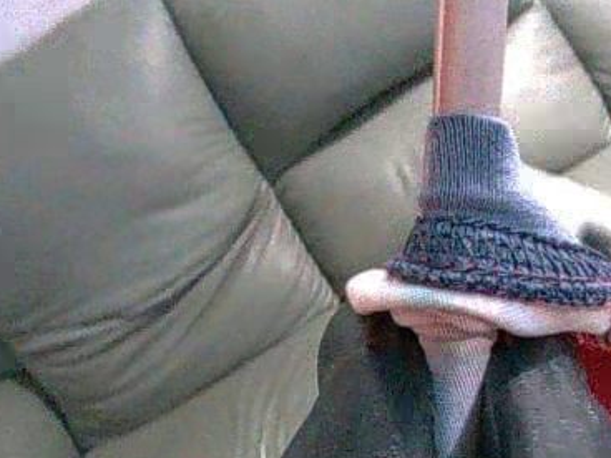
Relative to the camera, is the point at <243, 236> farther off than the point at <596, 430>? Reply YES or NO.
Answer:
YES.
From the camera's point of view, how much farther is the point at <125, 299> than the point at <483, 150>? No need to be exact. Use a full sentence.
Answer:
Along the optical axis, the point at <125, 299> is offset behind the point at <483, 150> by 966 millimetres.
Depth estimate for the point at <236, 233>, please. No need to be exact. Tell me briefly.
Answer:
The point at <236, 233> sits 1083 millimetres from the camera.
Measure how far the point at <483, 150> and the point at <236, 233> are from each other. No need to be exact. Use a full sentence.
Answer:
The actual distance between the point at <483, 150> and the point at <236, 233> is close to 1013 millimetres.
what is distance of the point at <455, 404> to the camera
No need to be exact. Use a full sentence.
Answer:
Looking through the camera, the point at <455, 404> is about 72 millimetres away.
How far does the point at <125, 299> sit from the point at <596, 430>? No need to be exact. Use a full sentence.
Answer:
As the crow flies, the point at <596, 430> to the point at <125, 299> is 1030 millimetres.
